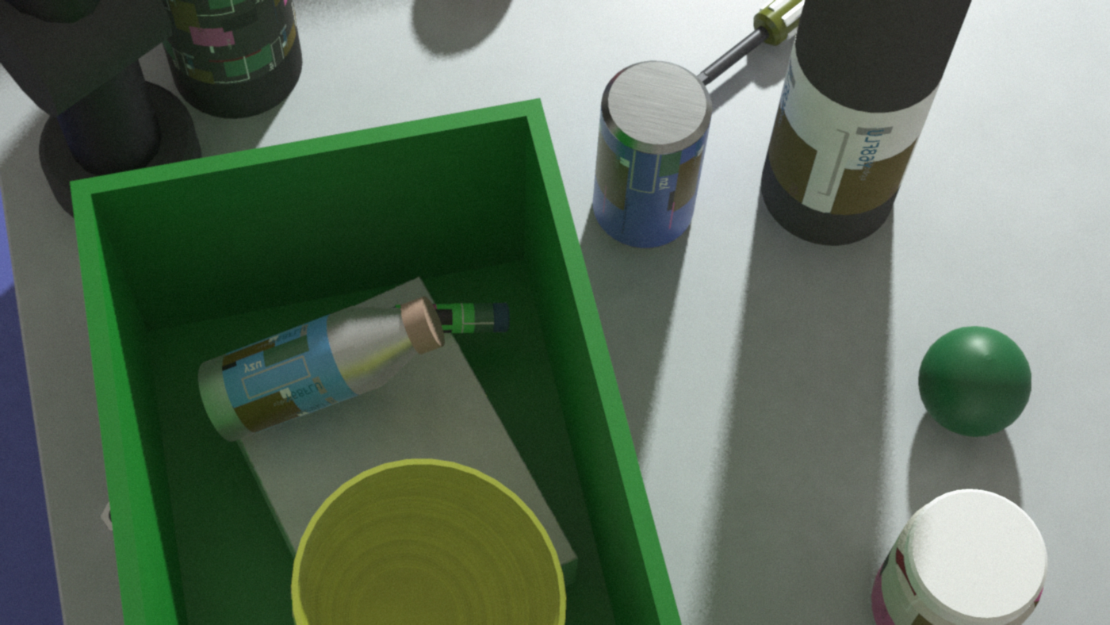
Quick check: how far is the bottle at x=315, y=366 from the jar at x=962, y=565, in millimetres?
366
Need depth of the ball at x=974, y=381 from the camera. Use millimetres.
1026
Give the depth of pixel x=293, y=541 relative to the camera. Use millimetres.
988
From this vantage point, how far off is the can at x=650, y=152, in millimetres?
1026
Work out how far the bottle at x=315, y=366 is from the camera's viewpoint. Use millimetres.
965
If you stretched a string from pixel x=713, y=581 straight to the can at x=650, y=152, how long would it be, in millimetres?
254
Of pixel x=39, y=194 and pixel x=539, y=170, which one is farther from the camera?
pixel x=39, y=194
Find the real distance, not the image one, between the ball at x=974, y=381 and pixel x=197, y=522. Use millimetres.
463
